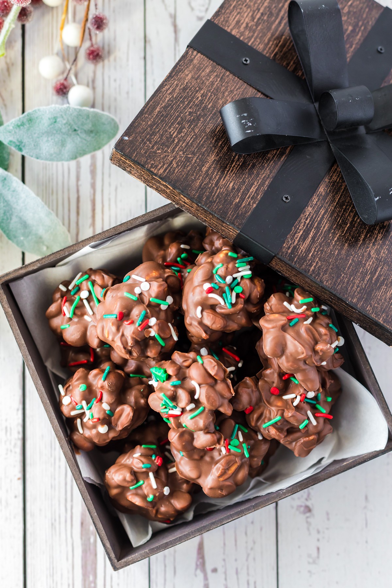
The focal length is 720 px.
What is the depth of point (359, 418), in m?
0.387
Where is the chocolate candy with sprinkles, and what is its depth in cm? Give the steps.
Pixel: (288, 408)
Edges: (234, 397), (331, 418)
Size in pixels = √((331 - 234)² + (418 - 397)²) = 99 px
Physical size ≈ 5.0 cm
Depth = focal length × physical size / size in pixels = 720 × 5.0 / 99 = 36.4 cm
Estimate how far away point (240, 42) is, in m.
0.368
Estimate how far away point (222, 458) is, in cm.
34.8
